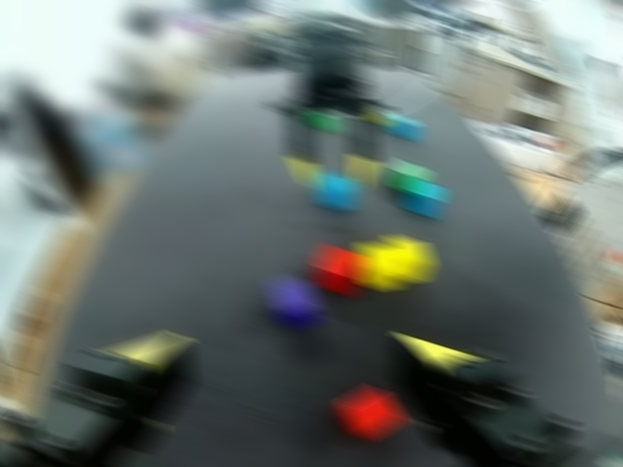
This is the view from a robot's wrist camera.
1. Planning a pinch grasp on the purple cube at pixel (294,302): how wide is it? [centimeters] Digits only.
3.2
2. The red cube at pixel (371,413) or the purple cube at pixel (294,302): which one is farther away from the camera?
purple cube
